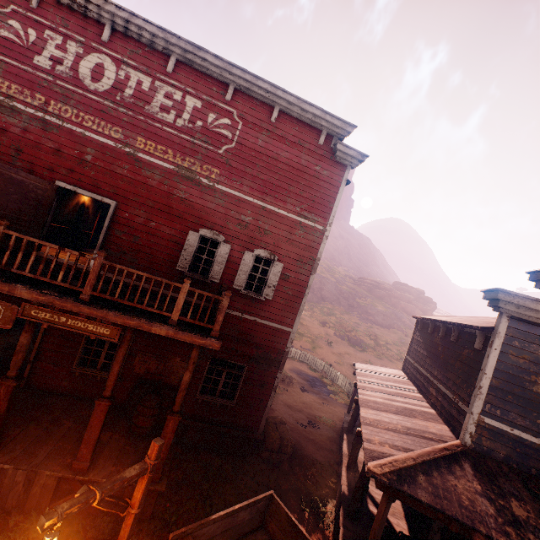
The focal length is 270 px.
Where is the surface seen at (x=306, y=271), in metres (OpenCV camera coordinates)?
(1.38, 0.05, 10.14)

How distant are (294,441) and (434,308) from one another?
189 ft

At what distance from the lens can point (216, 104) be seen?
9.20 m

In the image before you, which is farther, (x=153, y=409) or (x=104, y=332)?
(x=153, y=409)

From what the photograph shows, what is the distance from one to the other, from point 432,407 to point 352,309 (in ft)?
126

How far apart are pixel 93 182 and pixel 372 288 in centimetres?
5335

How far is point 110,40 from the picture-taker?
8445 mm

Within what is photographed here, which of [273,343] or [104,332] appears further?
[273,343]

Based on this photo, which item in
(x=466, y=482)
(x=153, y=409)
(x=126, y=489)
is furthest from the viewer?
(x=153, y=409)

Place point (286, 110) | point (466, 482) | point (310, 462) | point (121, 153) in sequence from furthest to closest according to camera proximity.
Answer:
point (310, 462), point (286, 110), point (121, 153), point (466, 482)

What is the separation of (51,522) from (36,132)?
9723 millimetres

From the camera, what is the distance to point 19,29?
7934mm

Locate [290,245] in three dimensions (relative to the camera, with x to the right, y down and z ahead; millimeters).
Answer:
(763, -919, 9969)

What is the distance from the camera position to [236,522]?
592 cm

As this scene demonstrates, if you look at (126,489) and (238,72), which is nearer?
(126,489)

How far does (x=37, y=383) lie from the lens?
843 cm

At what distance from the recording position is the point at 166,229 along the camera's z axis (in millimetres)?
9023

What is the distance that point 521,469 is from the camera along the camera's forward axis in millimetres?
6211

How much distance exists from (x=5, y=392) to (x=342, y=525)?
29.0 feet

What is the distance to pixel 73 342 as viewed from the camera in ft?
28.2

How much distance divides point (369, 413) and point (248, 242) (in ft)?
21.5

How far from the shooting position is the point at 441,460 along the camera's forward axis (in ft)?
19.3

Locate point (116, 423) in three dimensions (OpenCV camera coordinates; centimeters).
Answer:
(-460, 460, 812)
